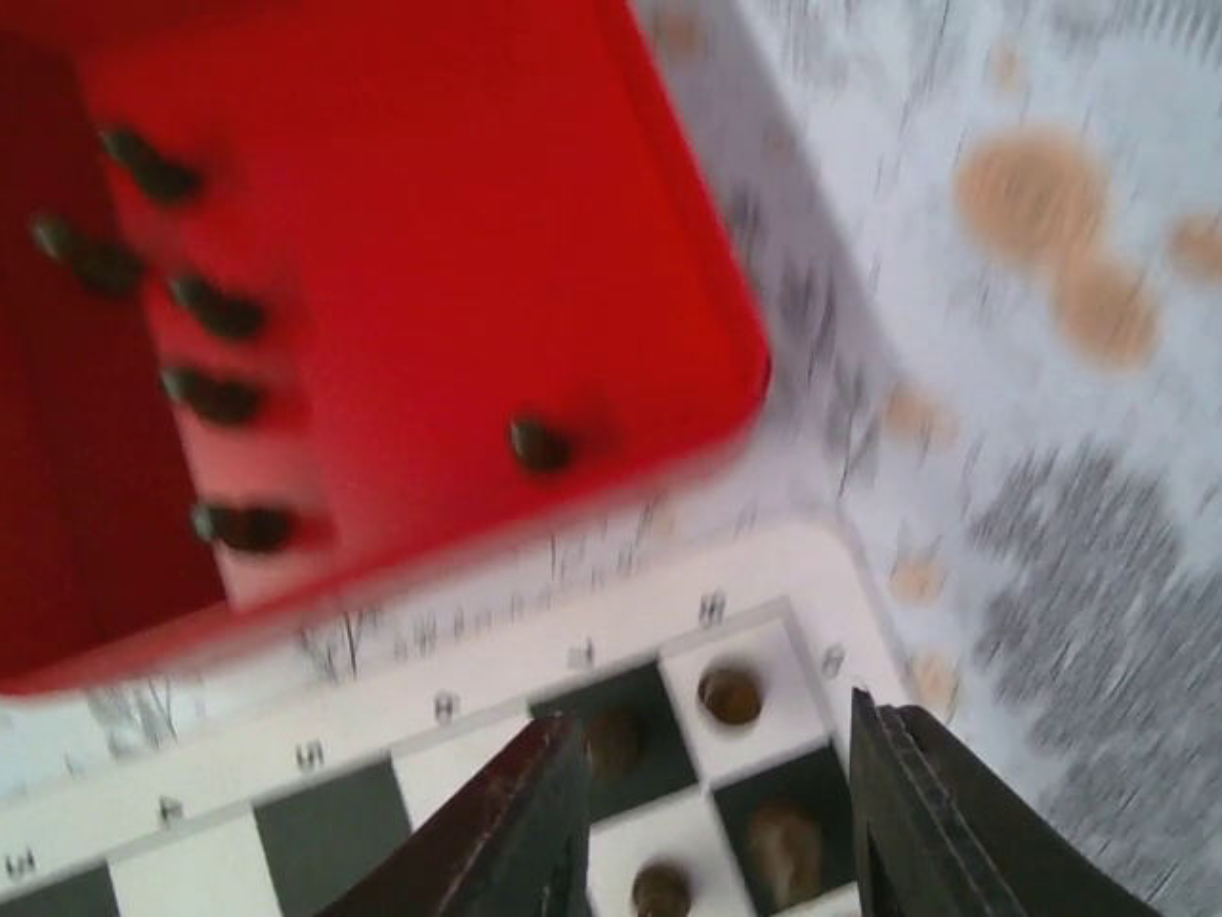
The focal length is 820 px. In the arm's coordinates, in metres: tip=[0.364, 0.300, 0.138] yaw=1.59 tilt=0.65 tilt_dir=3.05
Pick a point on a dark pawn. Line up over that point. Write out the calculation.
Dark pawn: pixel (109, 268)
Going straight down, the gripper lands at: (702, 690)
Error right in the image ≈ -0.162 m
Error up in the image ≈ 0.112 m
Image right, in the arm's axes = (cos(yaw), sin(yaw)) = (cos(1.59), sin(1.59)) = (-0.019, 1.000)
Image up, in the arm's axes = (-sin(yaw), cos(yaw)) = (-1.000, -0.019)
Move = error right · image right + error up · image up = -0.162 · (-0.019, 1.000) + 0.112 · (-1.000, -0.019) = (-0.109, -0.164) m
New position = tip + move = (0.364, 0.300) + (-0.109, -0.164) = (0.255, 0.136) m
Distance to move = √((-0.109)² + (-0.164)²) = 0.197 m
Already lined up (within 0.02 m)? 0.197 ≥ 0.02, so no
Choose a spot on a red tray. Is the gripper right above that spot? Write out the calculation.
Red tray: pixel (453, 211)
Going straight down, the gripper lands at: (702, 690)
Error right in the image ≈ -0.072 m
Error up in the image ≈ 0.134 m
Image right, in the arm's axes = (cos(yaw), sin(yaw)) = (cos(1.59), sin(1.59)) = (-0.019, 1.000)
Image up, in the arm's axes = (-sin(yaw), cos(yaw)) = (-1.000, -0.019)
Move = error right · image right + error up · image up = -0.072 · (-0.019, 1.000) + 0.134 · (-1.000, -0.019) = (-0.133, -0.075) m
New position = tip + move = (0.364, 0.300) + (-0.133, -0.075) = (0.231, 0.225) m
Distance to move = √((-0.133)² + (-0.075)²) = 0.153 m
Lined up (within 0.02 m)? 0.153 ≥ 0.02, so no
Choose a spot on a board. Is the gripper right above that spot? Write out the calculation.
Board: pixel (233, 826)
Going straight down, the gripper lands at: (702, 690)
Error right in the image ≈ -0.121 m
Error up in the image ≈ -0.034 m
Image right, in the arm's axes = (cos(yaw), sin(yaw)) = (cos(1.59), sin(1.59)) = (-0.019, 1.000)
Image up, in the arm's axes = (-sin(yaw), cos(yaw)) = (-1.000, -0.019)
Move = error right · image right + error up · image up = -0.121 · (-0.019, 1.000) + (-0.034) · (-1.000, -0.019) = (0.036, -0.120) m
New position = tip + move = (0.364, 0.300) + (0.036, -0.120) = (0.400, 0.180) m
Distance to move = √(0.036² + (-0.120)²) = 0.125 m
Lined up (within 0.02 m)? 0.125 ≥ 0.02, so no
